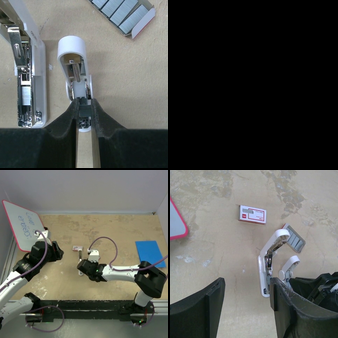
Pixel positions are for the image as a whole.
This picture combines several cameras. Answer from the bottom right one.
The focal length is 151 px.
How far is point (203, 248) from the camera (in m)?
0.331
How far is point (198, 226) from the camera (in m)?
0.332
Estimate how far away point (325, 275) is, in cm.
26.2
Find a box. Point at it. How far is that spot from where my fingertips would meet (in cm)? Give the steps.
Where the fingertips would meet: pixel (248, 280), depth ≈ 14.8 cm
Box: pixel (252, 214), depth ≈ 37.0 cm
Ahead = object depth - fingertip depth = 37.0 - 14.8 = 22.2 cm
Right of the fingertips ≈ -0.3 cm
Down from the fingertips ≈ -12.5 cm
Total distance = √(ahead² + right² + down²) = √(22.2² + (-0.3)² + (-12.5)²) = 25.5 cm
